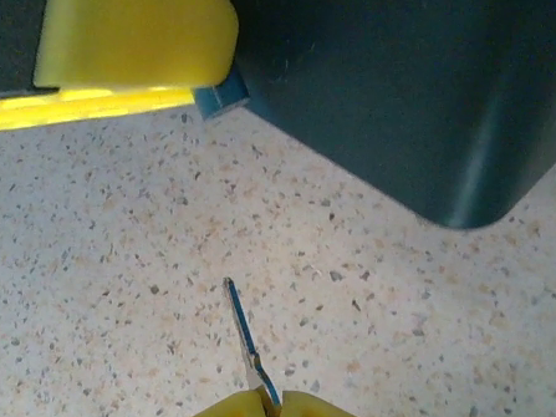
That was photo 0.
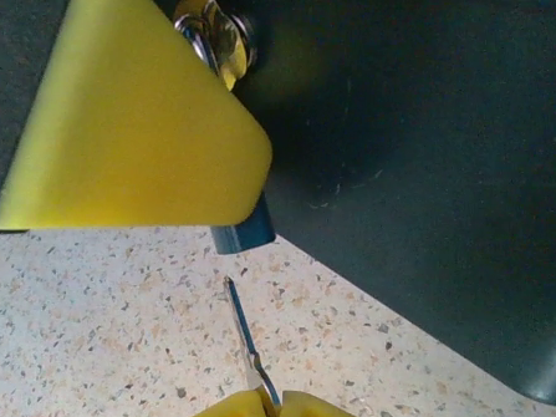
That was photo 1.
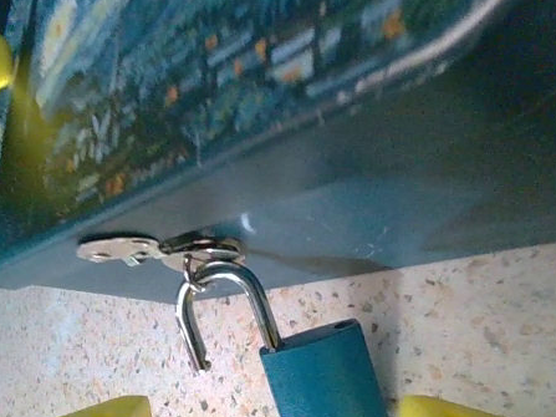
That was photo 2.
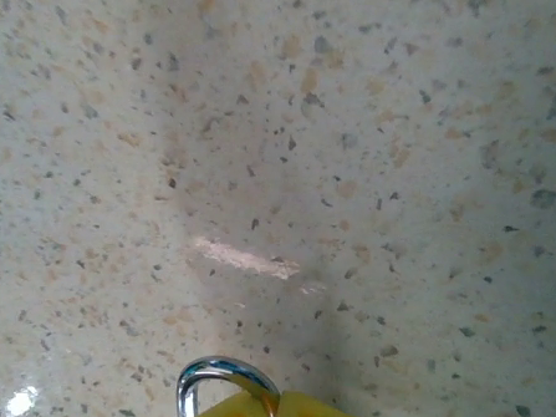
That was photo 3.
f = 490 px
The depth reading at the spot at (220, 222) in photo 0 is 186 mm.
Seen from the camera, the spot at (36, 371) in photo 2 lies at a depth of 274 mm.
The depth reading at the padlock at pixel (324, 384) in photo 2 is 106 mm.
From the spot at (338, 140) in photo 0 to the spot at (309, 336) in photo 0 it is 73 mm.
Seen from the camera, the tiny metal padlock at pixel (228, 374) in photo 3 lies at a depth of 98 mm.
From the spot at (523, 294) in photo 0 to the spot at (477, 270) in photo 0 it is 14 mm.
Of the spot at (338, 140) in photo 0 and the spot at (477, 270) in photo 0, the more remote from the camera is the spot at (477, 270) in photo 0.
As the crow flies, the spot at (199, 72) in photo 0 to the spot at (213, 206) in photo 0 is 96 mm.
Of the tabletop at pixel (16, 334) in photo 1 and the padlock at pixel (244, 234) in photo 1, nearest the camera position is the padlock.
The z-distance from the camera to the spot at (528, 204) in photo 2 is 80 mm.
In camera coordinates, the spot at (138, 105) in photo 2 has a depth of 82 mm.
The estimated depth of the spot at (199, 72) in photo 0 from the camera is 98 mm.
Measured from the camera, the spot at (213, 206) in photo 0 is 189 mm away.
